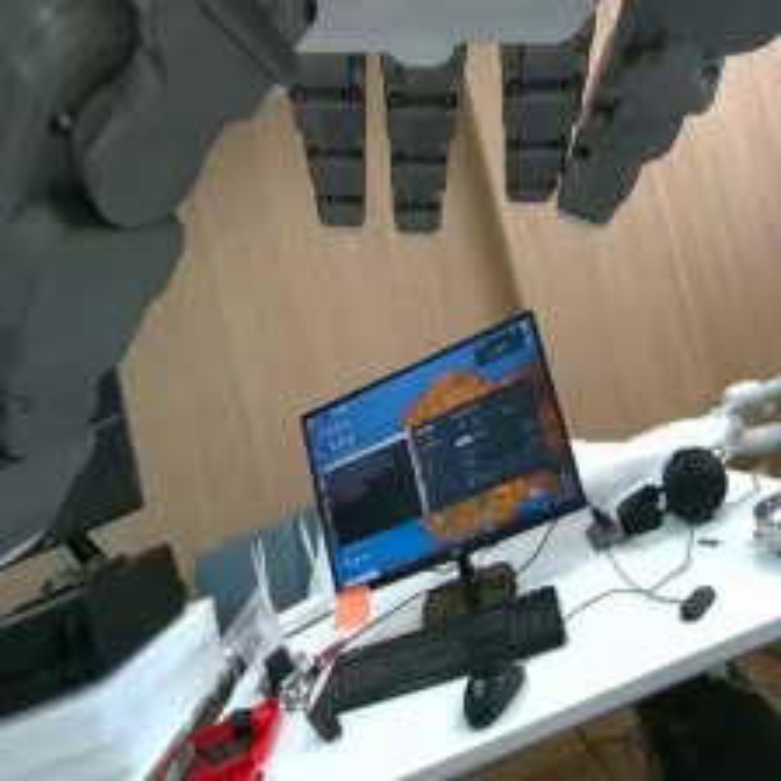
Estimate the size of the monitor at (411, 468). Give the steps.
Real span ≈ 54.6 cm
Edge pixels: (318, 507), (560, 408)
Apparent span = √((560 - 318)² + (507 - 408)²) = 261 px
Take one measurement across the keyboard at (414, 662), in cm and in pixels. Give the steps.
Real span ≈ 41.6 cm
Edge pixels: (330, 691), (558, 615)
Apparent span = √((558 - 330)² + (691 - 615)²) = 240 px
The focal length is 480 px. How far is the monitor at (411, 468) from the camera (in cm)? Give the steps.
Depth = focal length × real span / apparent span = 480 × 54.6 / 261 = 100.4 cm
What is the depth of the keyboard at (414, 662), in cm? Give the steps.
Depth = focal length × real span / apparent span = 480 × 41.6 / 240 = 83.2 cm
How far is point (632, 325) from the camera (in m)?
2.510
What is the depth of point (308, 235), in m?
2.807
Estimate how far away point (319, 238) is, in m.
2.805
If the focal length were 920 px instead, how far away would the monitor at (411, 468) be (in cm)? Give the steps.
Depth = focal length × real span / apparent span = 920 × 54.6 / 261 = 192.5 cm
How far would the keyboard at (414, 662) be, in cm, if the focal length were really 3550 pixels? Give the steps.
Depth = focal length × real span / apparent span = 3550 × 41.6 / 240 = 615.3 cm
